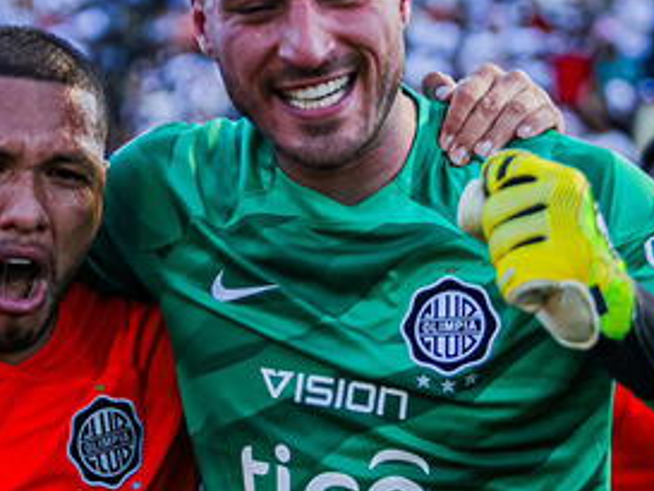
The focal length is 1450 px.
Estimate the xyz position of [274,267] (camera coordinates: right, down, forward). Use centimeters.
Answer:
(-11, 4, 290)

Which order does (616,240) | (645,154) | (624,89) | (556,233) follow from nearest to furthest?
1. (556,233)
2. (616,240)
3. (645,154)
4. (624,89)

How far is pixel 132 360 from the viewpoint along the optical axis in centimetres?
309

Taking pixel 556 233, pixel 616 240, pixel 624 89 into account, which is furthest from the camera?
pixel 624 89

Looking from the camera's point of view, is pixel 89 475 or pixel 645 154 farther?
pixel 645 154

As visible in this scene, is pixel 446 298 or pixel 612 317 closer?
pixel 612 317

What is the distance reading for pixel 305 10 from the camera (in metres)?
2.76

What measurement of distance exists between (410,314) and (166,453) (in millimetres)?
647

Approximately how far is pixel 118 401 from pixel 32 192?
48cm

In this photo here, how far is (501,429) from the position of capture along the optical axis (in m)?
2.72

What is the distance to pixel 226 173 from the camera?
122 inches

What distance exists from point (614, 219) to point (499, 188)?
46cm

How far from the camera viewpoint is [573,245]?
85.7 inches

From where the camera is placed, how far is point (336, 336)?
2797 millimetres

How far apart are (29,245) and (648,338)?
1266 millimetres

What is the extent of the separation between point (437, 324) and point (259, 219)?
0.44 meters

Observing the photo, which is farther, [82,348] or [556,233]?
[82,348]

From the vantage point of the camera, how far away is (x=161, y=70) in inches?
769

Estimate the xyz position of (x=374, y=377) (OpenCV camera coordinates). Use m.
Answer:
(0.09, 0.25, 2.74)

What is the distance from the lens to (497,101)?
2964 millimetres

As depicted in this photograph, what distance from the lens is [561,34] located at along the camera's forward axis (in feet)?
60.6

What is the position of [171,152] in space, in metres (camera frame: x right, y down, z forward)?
(-0.35, -0.21, 3.20)

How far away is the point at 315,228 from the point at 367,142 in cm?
20
